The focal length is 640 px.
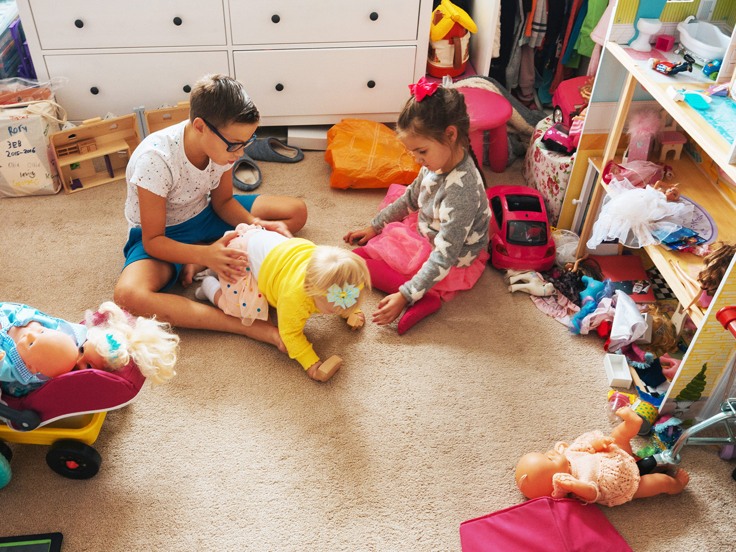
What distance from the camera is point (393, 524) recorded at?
1.55 m

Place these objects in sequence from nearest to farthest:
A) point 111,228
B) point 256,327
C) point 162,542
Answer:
point 162,542
point 256,327
point 111,228

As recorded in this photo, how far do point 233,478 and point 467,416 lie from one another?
2.14ft

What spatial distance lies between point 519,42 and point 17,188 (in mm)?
2284

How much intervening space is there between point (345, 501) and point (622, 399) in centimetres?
83

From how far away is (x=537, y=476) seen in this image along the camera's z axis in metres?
1.56

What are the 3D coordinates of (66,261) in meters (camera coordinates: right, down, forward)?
(-1.06, -0.05, 2.32)

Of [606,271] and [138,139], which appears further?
[138,139]

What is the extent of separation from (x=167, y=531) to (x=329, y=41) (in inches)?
80.4

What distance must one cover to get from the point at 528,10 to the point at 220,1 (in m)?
1.40

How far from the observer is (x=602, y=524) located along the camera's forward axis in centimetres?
151

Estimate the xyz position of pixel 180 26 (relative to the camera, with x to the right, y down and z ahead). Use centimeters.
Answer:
(-76, -102, 265)

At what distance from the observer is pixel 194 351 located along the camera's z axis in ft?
6.58

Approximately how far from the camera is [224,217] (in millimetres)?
2243

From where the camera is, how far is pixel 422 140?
1.89 meters

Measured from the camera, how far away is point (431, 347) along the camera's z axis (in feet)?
6.61

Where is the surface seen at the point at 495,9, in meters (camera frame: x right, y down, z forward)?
(0.56, -1.16, 2.74)

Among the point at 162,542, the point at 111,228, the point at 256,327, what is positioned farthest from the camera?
the point at 111,228

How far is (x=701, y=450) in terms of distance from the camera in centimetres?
170

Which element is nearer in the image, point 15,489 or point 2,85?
point 15,489

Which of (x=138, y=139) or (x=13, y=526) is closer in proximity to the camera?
(x=13, y=526)

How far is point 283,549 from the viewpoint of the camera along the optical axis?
1.50 meters

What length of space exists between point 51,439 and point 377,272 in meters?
1.06
